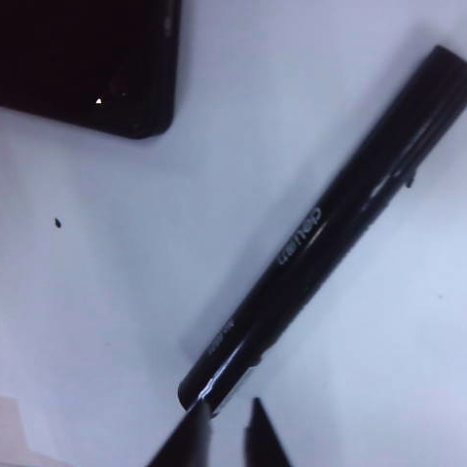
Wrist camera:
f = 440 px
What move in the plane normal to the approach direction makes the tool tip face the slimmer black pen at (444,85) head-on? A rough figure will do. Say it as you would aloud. Two inches right, two inches up.
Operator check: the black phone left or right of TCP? Left.
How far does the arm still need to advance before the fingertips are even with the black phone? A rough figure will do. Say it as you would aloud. Three inches.
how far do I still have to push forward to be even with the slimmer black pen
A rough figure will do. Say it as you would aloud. Two inches.
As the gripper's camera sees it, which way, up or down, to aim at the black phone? Up.
